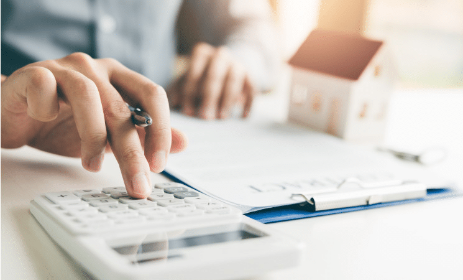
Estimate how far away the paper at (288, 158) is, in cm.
58.3
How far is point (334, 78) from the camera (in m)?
0.774
